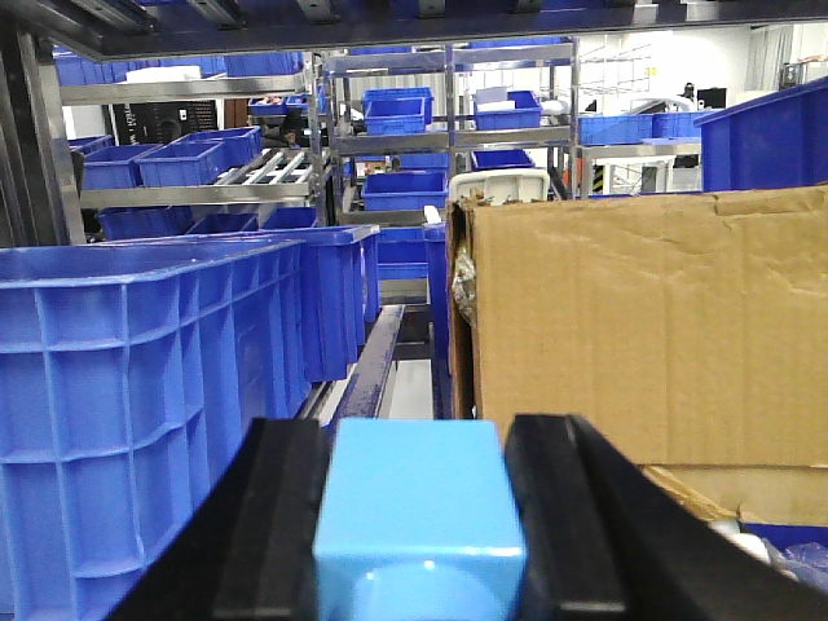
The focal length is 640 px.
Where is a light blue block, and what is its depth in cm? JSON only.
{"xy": [421, 519], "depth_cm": 8.8}
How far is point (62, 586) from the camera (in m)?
0.287
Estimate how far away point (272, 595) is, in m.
0.071
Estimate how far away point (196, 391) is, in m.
0.338
